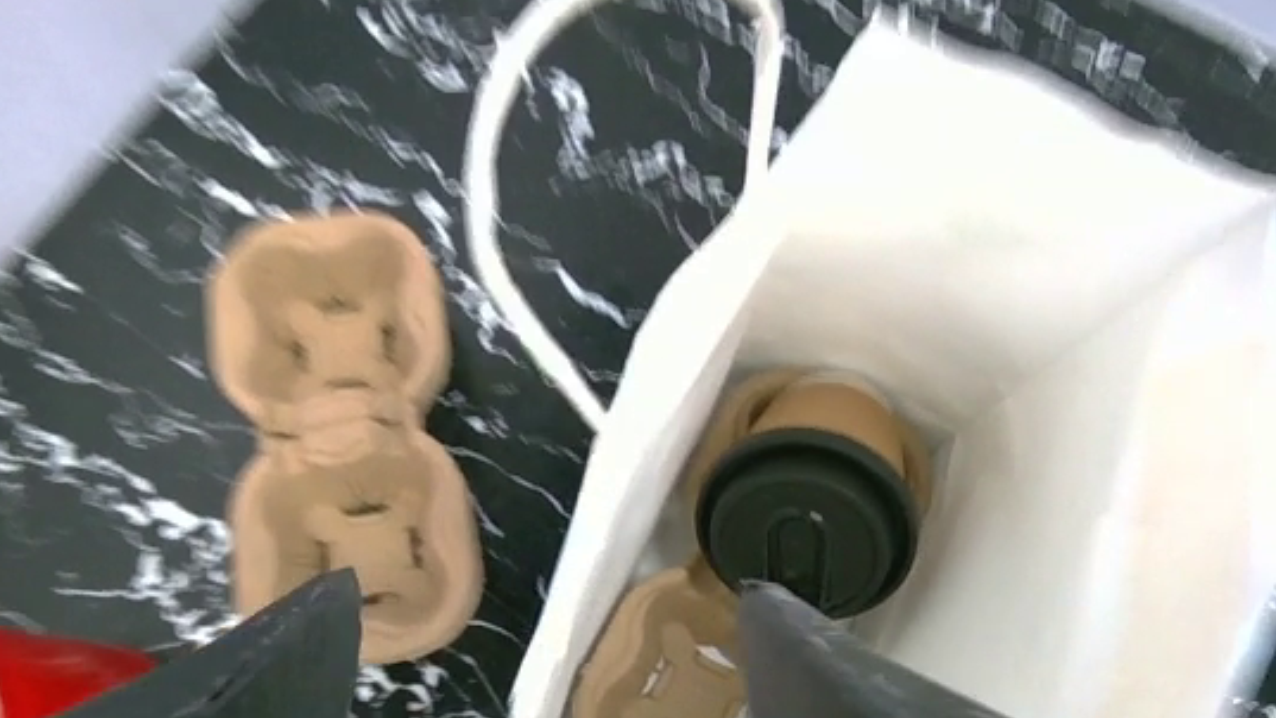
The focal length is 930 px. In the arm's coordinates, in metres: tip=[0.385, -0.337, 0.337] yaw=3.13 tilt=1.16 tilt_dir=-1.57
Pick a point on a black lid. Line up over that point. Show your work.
Black lid: at (804, 509)
Spot straight below the gripper: (561, 649)
Error right in the picture ≈ 0.090 m
Error up in the picture ≈ 0.071 m
Picture right, in the arm's axes = (cos(yaw), sin(yaw)) = (cos(3.13), sin(3.13)) = (-1.000, 0.012)
Picture up, in the arm's axes = (-sin(yaw), cos(yaw)) = (-0.012, -1.000)
Move = error right * picture right + error up * picture up = 0.090 * (-1.000, 0.012) + 0.071 * (-0.012, -1.000) = (-0.091, -0.070) m
New position = tip + move = (0.385, -0.337) + (-0.091, -0.070) = (0.294, -0.407) m
Distance to move = sqrt((-0.091)^2 + (-0.070)^2) = 0.115 m
Lined up to begin with (within 0.02 m)? 0.115 >= 0.02, so no
